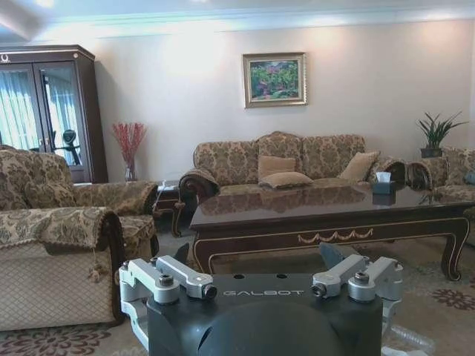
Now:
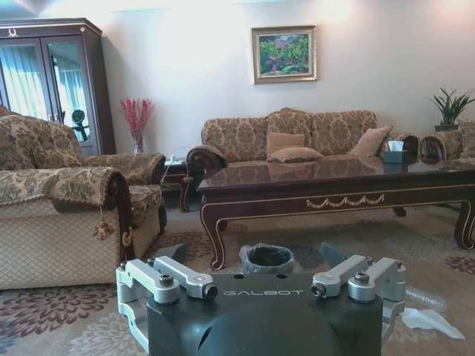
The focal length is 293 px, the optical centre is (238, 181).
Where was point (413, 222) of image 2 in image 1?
[402, 249]
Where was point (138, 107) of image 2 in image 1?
[130, 131]
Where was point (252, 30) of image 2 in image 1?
[243, 56]
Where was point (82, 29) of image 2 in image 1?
[75, 55]
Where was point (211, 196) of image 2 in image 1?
[204, 232]
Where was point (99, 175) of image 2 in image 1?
[92, 217]
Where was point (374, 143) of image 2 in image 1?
[363, 168]
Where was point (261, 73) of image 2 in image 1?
[252, 97]
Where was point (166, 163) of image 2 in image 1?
[158, 188]
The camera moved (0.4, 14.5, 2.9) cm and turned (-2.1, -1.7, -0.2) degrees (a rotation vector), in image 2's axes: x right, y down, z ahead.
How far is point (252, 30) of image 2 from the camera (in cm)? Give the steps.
Same point in image 1: (243, 56)
Lens distortion: small
Without the rotation = (243, 56) rotated by (2.1, 1.7, 0.2) degrees = (252, 43)
Shift in y = 43 − 30 = 13 px
Pixels from centre = 43 − 181 = -138 px
Depth = (focal length × move down − pixels from centre × move ahead) ÷ shift = (293 × 14.5 − (-138) × 2.9) ÷ 13 = (4248.5 − (-400.2)) ÷ 13 = 4648.7 ÷ 13 = 357.6 cm
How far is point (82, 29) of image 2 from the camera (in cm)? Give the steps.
Same point in image 1: (75, 55)
Lens distortion: small
Without the rotation = (75, 55) rotated by (2.1, 1.7, 0.2) degrees = (84, 44)
Shift in y = 44 − 29 = 15 px
Pixels from centre = 44 − 181 = -137 px
Depth = (focal length × move down − pixels from centre × move ahead) ÷ shift = (293 × 14.5 − (-137) × 2.9) ÷ 15 = (4248.5 − (-397.3)) ÷ 15 = 4645.8 ÷ 15 = 309.7 cm
